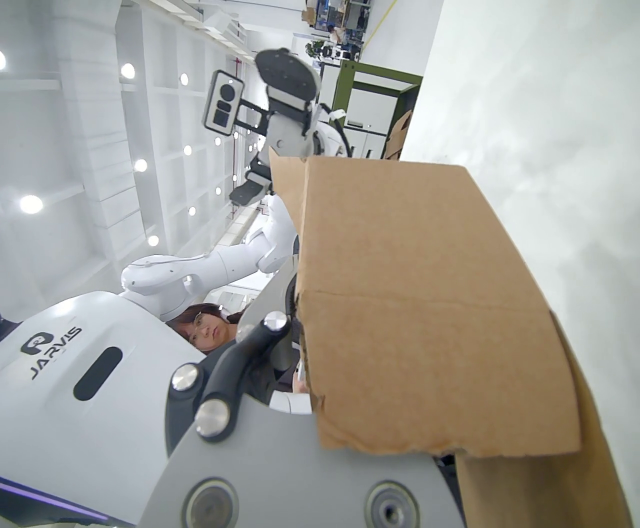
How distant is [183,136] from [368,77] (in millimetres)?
5163

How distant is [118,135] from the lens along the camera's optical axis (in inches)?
141.59

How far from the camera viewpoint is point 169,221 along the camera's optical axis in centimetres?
493.9

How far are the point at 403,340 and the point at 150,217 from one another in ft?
18.199

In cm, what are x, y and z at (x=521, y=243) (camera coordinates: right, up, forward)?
(21.6, 1.0, 23.0)

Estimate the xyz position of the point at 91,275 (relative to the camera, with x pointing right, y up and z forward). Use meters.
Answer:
(-3.420, -0.341, 3.607)

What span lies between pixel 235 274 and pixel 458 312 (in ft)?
1.652

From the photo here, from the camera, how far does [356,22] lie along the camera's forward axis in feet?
12.748

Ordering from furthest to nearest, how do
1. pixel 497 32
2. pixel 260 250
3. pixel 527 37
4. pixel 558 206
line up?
1. pixel 260 250
2. pixel 497 32
3. pixel 527 37
4. pixel 558 206

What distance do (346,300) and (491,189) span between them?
1.023ft

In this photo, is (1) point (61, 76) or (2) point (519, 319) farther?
(1) point (61, 76)

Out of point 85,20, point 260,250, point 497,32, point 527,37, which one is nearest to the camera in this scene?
point 527,37

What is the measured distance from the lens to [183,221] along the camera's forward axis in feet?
17.753

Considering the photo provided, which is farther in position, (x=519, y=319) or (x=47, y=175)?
(x=47, y=175)

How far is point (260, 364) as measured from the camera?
0.247 ft

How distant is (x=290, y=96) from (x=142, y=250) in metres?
5.294

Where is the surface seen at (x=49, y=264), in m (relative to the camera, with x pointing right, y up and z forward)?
(-3.681, -0.159, 3.158)

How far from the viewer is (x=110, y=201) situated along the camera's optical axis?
368.6 centimetres

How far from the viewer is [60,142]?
301.2 cm

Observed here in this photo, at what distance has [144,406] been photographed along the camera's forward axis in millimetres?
288

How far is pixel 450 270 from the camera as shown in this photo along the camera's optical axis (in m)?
0.077

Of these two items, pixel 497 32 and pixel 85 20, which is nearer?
pixel 497 32

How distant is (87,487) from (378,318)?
380 millimetres
